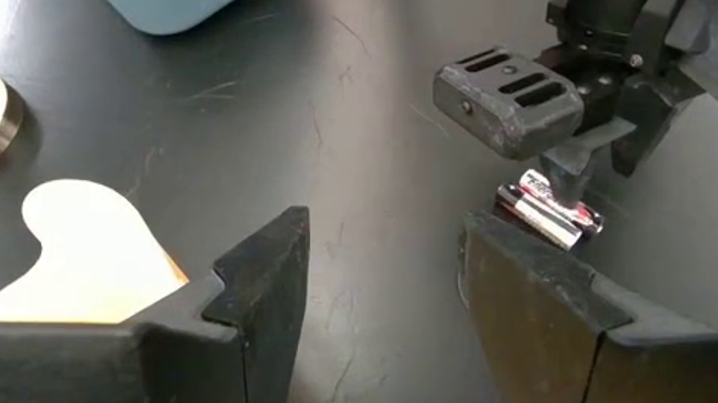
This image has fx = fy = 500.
Operator: If I poke the small battery seen at <564, 225> on its right side, will it slide toward the centre of the photo?
Robot: yes
Operator: Pulling the small battery seen at <564, 225> toward the side edge of the photo it's closest to: left or right?
Robot: right
